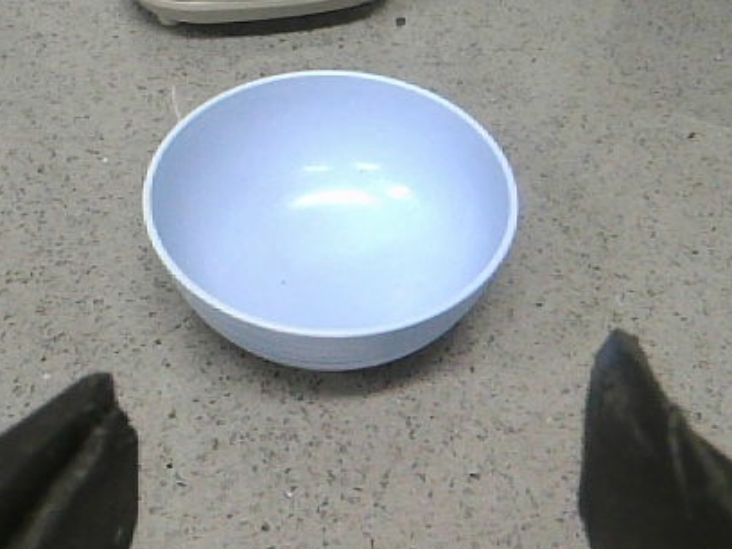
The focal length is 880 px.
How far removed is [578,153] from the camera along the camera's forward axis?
16.28 inches

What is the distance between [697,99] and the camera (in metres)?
0.441

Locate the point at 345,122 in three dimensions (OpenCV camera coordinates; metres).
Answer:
(-0.009, -0.063, 0.366)

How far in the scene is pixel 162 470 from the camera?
30.2 centimetres

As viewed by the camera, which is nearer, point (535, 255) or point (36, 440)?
point (36, 440)

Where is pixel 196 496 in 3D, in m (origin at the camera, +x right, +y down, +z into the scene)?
(-0.056, 0.074, 0.297)

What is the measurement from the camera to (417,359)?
0.337m

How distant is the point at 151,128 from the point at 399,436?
0.197m

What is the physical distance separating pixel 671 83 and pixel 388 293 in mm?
209

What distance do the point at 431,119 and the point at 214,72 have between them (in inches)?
5.60

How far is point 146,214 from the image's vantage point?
0.995ft

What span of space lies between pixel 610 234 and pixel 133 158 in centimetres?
21.6

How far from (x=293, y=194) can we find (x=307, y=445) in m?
0.110

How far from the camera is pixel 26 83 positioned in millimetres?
432

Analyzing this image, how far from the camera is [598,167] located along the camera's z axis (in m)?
0.407

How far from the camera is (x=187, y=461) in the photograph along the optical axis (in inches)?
11.99

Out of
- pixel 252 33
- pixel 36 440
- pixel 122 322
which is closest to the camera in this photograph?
pixel 36 440

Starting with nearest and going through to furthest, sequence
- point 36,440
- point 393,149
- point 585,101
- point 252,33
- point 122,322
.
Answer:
point 36,440 → point 122,322 → point 393,149 → point 585,101 → point 252,33

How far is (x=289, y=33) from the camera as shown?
0.467 meters

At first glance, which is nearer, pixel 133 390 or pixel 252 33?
pixel 133 390

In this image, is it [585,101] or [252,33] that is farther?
[252,33]

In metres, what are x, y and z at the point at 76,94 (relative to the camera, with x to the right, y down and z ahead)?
(-0.140, -0.088, 0.428)

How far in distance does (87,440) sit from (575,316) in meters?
0.277
